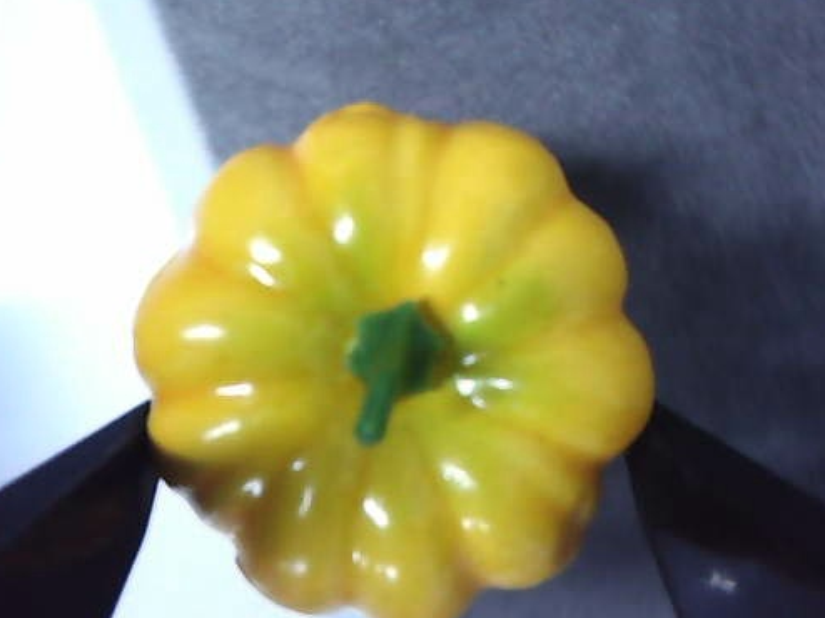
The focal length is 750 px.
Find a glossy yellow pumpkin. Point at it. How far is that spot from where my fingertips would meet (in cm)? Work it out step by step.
Where the fingertips would meet: at (398, 422), depth ≈ 12.3 cm
Glossy yellow pumpkin: at (393, 364), depth ≈ 8.9 cm
Forward = object depth - fingertip depth = 8.9 - 12.3 = -3.4 cm
Right of the fingertips ≈ -0.1 cm
Down from the fingertips ≈ -1.5 cm
Distance = √(forward² + right² + down²) = √((-3.4)² + (-0.1)² + (-1.5)²) = 3.7 cm
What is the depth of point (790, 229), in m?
0.172
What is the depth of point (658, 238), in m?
0.177
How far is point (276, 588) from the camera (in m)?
0.094
